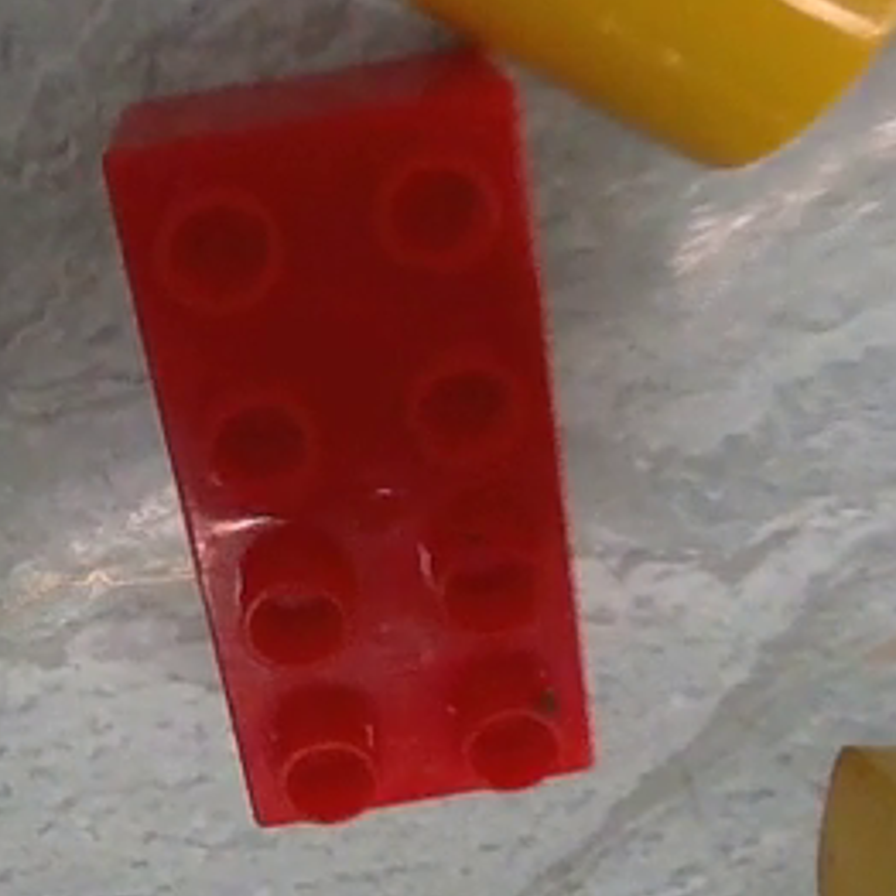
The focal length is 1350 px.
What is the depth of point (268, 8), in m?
0.12
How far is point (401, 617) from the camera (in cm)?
11.4
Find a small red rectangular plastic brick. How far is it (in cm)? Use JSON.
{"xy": [326, 234], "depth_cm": 10.1}
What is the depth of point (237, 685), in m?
0.12
